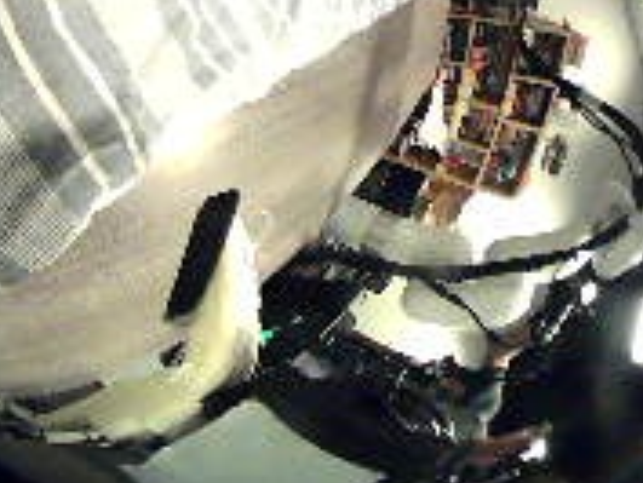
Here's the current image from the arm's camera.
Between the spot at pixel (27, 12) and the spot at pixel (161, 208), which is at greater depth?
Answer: The spot at pixel (161, 208).
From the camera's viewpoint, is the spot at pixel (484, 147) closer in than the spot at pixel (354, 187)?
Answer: No.
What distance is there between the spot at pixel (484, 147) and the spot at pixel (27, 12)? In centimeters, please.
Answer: 274.6 centimeters.
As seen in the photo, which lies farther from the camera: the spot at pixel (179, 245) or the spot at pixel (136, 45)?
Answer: The spot at pixel (179, 245).
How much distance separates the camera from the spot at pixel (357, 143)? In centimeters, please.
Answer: 37.6 centimeters.
